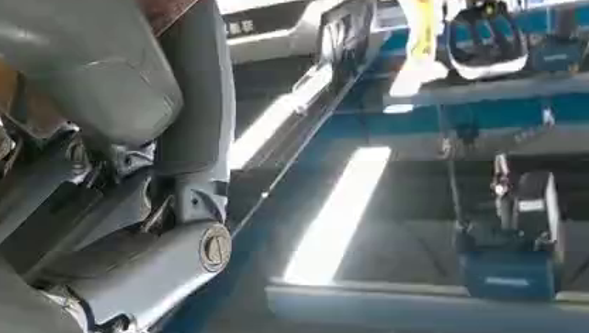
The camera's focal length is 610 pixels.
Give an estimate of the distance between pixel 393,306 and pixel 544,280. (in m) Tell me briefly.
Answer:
I get 0.55 meters.
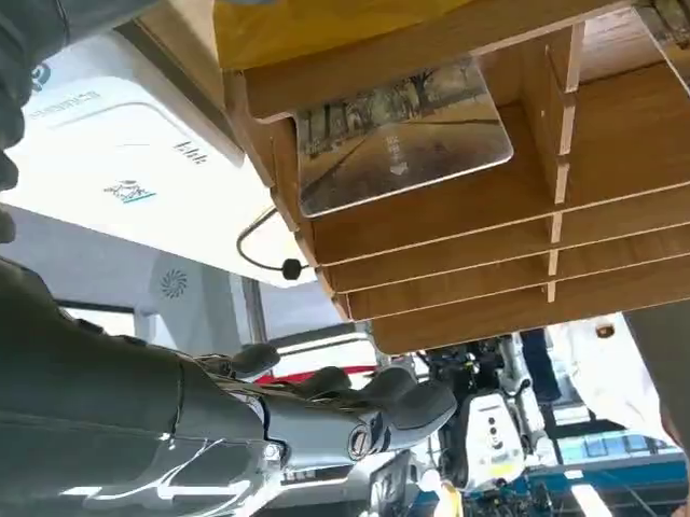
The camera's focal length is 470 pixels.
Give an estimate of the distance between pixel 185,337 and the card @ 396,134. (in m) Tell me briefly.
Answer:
I get 1.45 meters.
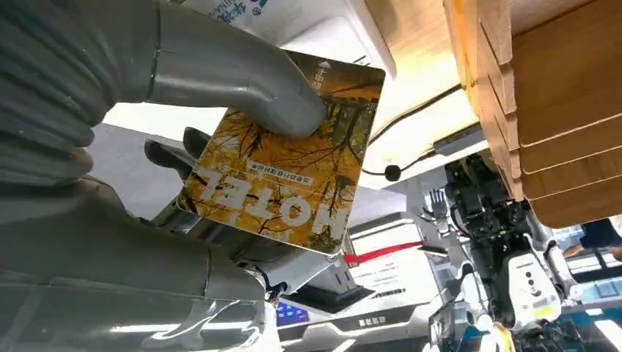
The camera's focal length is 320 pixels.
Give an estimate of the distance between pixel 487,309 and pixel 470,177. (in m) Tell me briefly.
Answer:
I get 0.78 meters.
